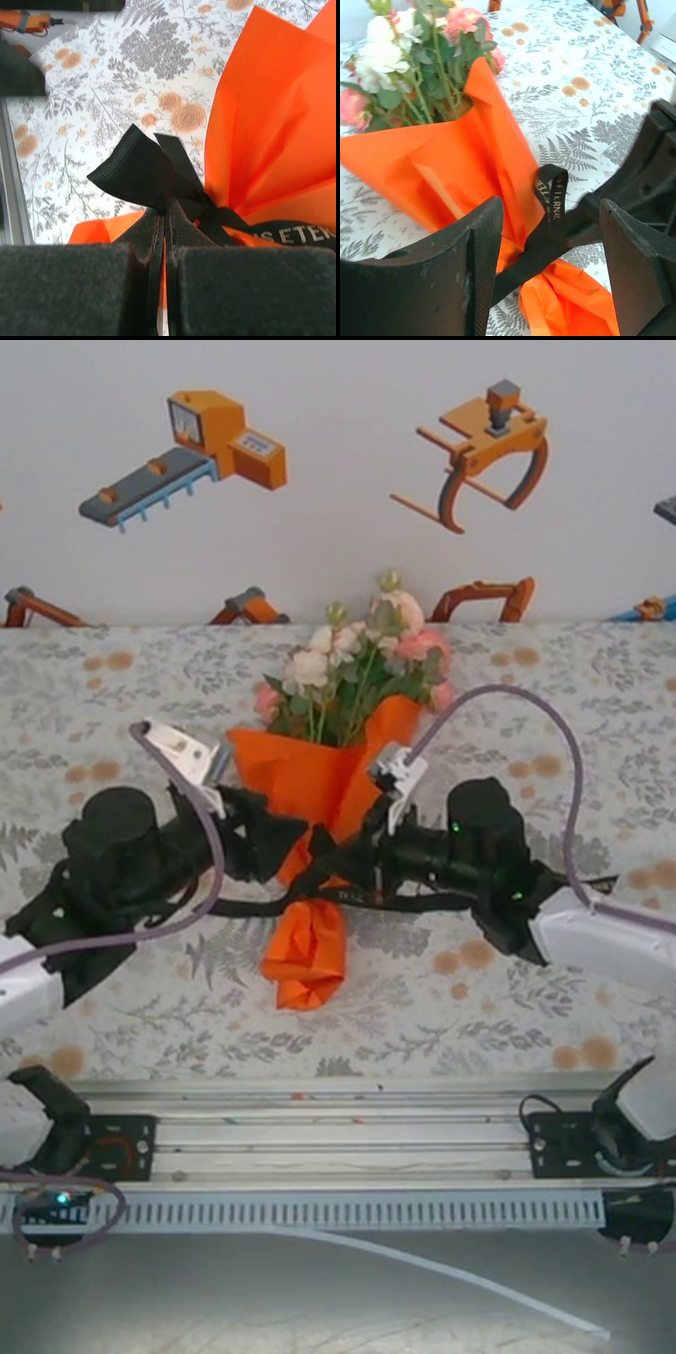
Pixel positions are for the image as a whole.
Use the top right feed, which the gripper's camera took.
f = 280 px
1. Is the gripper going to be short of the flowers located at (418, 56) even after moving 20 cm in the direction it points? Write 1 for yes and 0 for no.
1
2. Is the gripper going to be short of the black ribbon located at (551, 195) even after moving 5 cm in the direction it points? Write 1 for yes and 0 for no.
1
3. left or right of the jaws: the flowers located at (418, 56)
left
